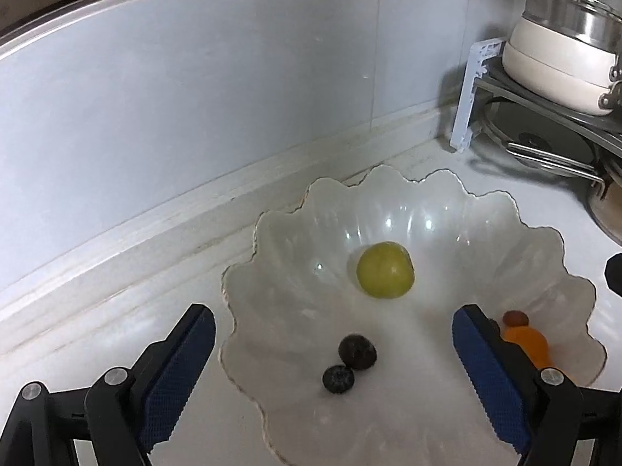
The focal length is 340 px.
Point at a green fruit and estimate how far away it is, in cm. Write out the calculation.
Pixel: (384, 271)
Edges: (356, 270), (413, 270)
Span in pixels = 413 - 356 = 57 px
Real span: about 4.6 cm
Depth = focal length * real span / span in pixels = 340 * 4.6 / 57 = 27.4 cm
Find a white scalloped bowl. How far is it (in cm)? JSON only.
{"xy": [412, 438], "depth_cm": 19.2}
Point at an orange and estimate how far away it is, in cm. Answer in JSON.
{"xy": [530, 340], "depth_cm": 20.5}
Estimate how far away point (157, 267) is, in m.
0.30
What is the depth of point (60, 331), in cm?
23.9
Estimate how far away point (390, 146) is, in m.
0.44
